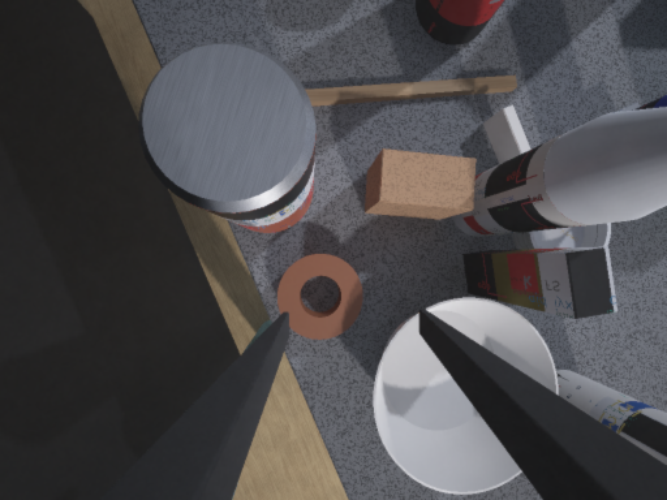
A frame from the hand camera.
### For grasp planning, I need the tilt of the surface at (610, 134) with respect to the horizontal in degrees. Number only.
67

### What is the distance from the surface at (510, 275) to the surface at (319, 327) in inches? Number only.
5

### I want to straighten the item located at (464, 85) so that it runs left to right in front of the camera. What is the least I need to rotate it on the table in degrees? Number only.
7

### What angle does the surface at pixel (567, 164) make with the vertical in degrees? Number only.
1

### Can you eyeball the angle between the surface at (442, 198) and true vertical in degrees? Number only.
89

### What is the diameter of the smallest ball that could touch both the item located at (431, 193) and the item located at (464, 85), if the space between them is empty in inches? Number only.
2

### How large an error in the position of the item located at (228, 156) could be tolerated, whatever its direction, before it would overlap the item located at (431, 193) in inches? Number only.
2

